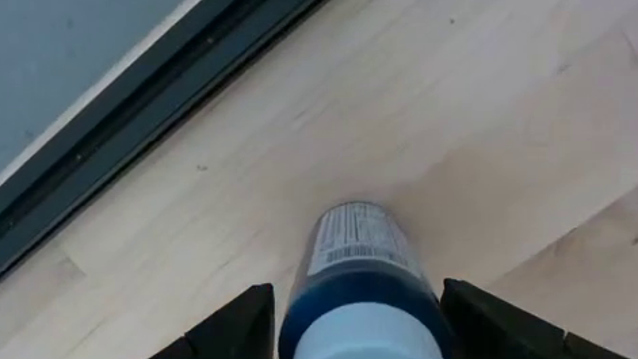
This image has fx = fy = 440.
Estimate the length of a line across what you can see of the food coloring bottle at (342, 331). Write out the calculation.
Actual size ≈ 3.0 cm
Edge pixels: (280, 336), (447, 324)
Size in pixels = √((447 − 280)² + (336 − 324)²) = 167 px
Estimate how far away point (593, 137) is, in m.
0.142
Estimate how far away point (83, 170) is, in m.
0.152
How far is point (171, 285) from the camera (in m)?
0.164
